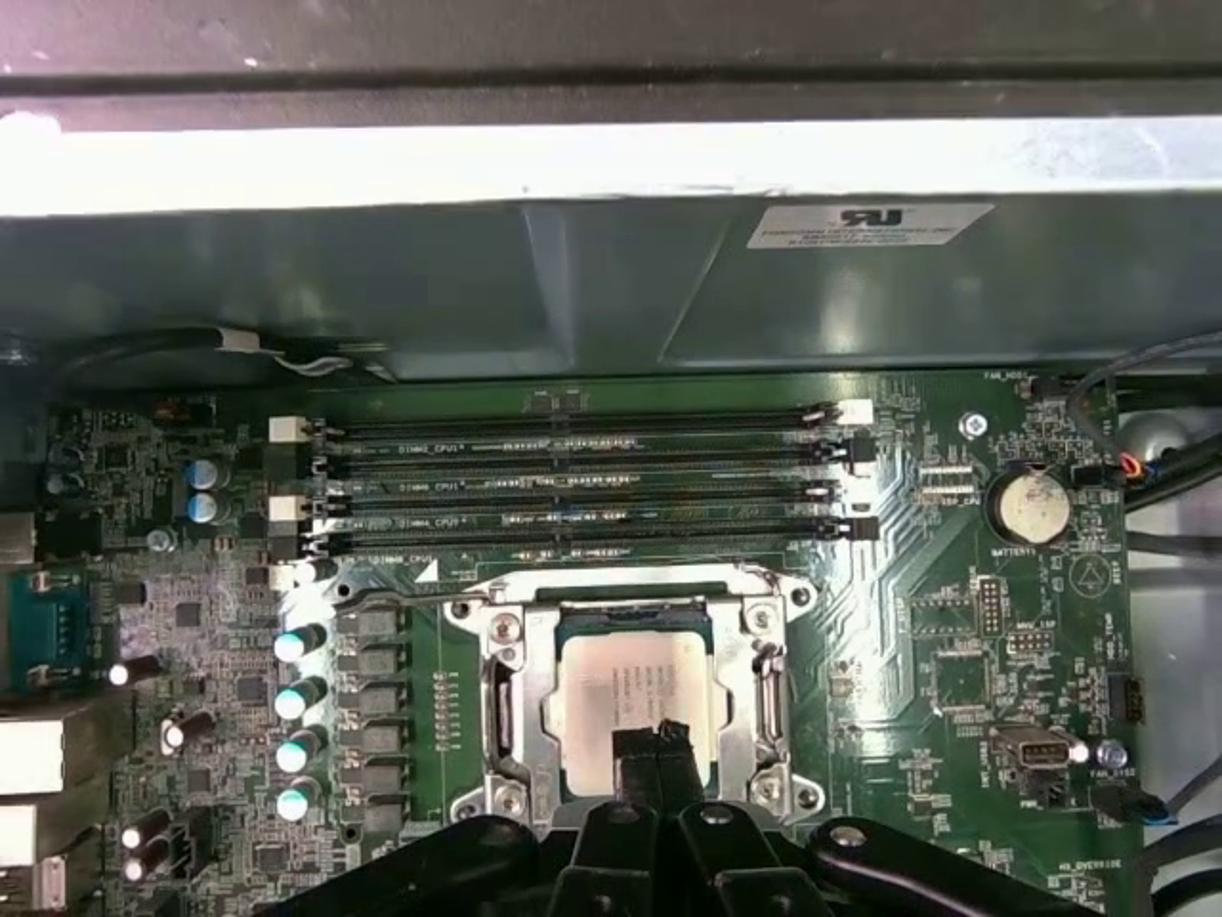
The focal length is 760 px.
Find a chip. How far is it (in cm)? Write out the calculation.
Position in the image: (638, 679)
Edge pixels: (549, 719), (713, 704)
Span in the image = √((713 - 549)² + (719 - 704)²) = 165 px
Actual span ≈ 4.4 cm
Distance from the camera = focal length × actual span / span in the image = 760 × 4.4 / 165 = 20.3 cm
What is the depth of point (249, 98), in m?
0.06
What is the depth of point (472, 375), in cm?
21.1
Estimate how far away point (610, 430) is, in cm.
21.1
